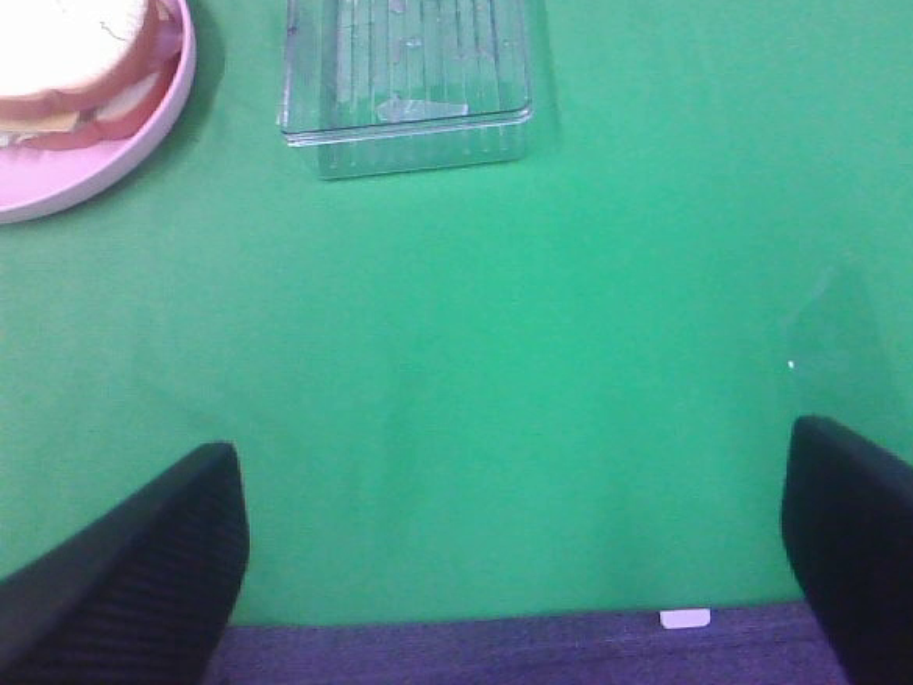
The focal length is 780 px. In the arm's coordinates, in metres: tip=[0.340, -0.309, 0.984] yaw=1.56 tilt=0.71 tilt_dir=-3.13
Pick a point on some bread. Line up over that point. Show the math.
Bread: at (78, 25)
Where the gripper would land: (494, 538)
Gap right in the image ≈ -0.240 m
Gap up in the image ≈ 0.281 m
Image right, in the arm's axes = (cos(yaw), sin(yaw)) = (cos(1.56), sin(1.56)) = (0.011, 1.000)
Image up, in the arm's axes = (-sin(yaw), cos(yaw)) = (-1.000, 0.011)
Move = gap right × image right + gap up × image up = -0.240 × (0.011, 1.000) + 0.281 × (-1.000, 0.011) = (-0.284, -0.237) m
New position = tip + move = (0.340, -0.309) + (-0.284, -0.237) = (0.056, -0.546) m
Length of the move = √((-0.284)² + (-0.237)²) = 0.370 m
Lined up before moving (within 0.02 m)? 0.370 ≥ 0.02, so no
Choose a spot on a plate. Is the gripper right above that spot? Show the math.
Plate: at (42, 184)
Where the gripper would land: (494, 538)
Gap right in the image ≈ -0.252 m
Gap up in the image ≈ 0.189 m
Image right, in the arm's axes = (cos(yaw), sin(yaw)) = (cos(1.56), sin(1.56)) = (0.011, 1.000)
Image up, in the arm's axes = (-sin(yaw), cos(yaw)) = (-1.000, 0.011)
Move = gap right × image right + gap up × image up = -0.252 × (0.011, 1.000) + 0.189 × (-1.000, 0.011) = (-0.192, -0.250) m
New position = tip + move = (0.340, -0.309) + (-0.192, -0.250) = (0.148, -0.559) m
Length of the move = √((-0.192)² + (-0.250)²) = 0.315 m
Lined up (within 0.02 m)? 0.315 ≥ 0.02, so no
